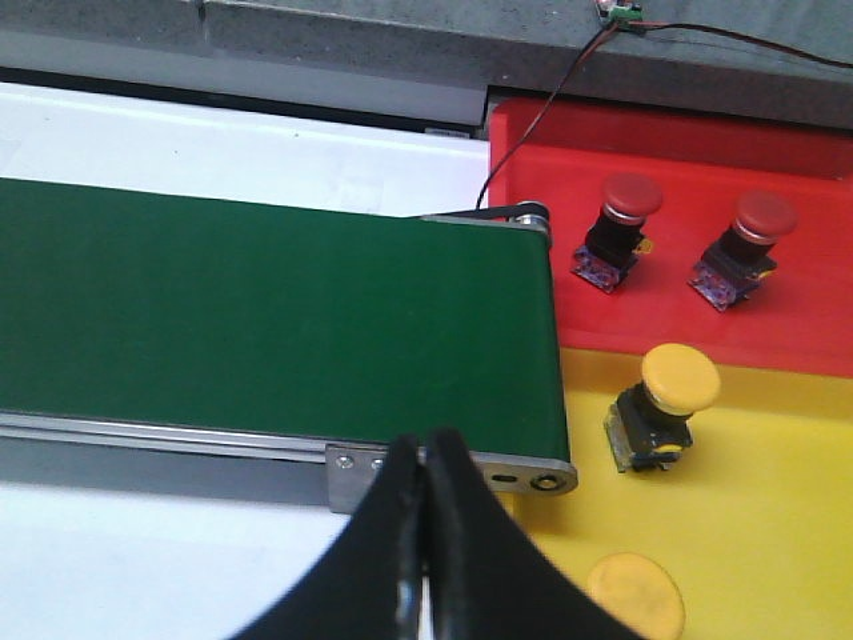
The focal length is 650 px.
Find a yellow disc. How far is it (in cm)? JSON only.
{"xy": [680, 376], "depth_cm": 31.6}
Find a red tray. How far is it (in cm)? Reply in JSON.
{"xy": [795, 326], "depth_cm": 44.5}
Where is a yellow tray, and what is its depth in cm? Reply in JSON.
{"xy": [748, 523], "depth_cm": 35.1}
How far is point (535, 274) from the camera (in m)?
0.367
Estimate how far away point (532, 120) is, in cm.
53.5
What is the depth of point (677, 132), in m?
0.534
